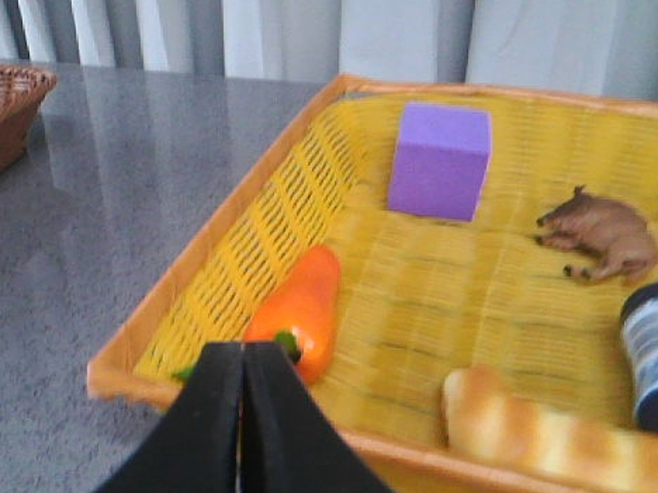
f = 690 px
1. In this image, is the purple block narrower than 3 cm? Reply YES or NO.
NO
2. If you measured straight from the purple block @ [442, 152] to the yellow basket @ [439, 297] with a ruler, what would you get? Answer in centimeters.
10.1
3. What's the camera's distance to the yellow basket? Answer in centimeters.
41.8
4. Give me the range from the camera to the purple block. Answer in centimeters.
45.9
